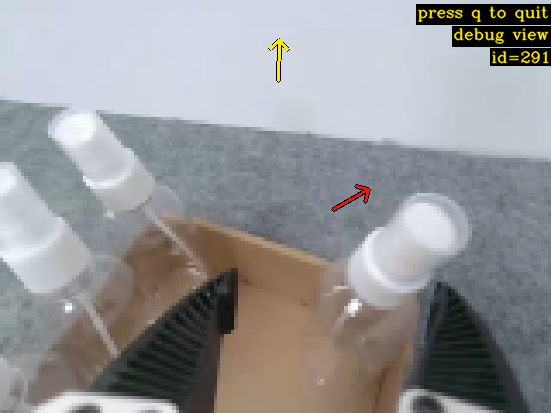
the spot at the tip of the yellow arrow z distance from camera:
0.290 m
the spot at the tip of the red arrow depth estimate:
0.312 m
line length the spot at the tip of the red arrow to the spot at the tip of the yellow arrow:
0.134 m
